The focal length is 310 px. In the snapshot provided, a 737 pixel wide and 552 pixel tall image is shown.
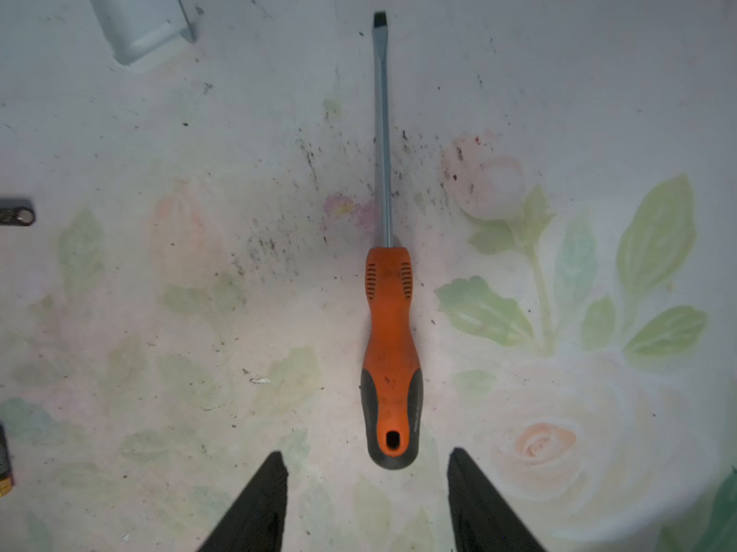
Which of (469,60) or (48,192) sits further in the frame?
(48,192)

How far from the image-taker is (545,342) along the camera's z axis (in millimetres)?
161

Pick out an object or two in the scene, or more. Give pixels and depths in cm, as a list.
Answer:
- orange-handled screwdriver (391, 358): 14.3 cm

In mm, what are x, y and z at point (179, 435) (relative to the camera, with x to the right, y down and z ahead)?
(-117, 93, 187)

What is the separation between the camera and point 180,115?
0.530 ft

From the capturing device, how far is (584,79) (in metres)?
0.144

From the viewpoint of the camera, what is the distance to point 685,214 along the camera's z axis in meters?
0.148

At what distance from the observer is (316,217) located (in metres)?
0.162

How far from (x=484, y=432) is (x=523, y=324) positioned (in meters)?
0.060

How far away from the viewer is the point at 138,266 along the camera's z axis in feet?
0.573

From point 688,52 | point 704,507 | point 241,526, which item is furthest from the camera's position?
point 704,507

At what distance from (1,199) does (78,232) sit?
0.048 meters

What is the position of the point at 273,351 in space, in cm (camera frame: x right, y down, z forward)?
(-5.4, 4.1, 17.4)

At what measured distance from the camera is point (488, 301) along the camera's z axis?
160mm

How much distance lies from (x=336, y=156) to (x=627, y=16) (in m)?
0.137

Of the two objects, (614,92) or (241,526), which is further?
(614,92)

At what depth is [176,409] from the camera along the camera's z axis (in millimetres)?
185

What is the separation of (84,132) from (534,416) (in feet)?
0.918
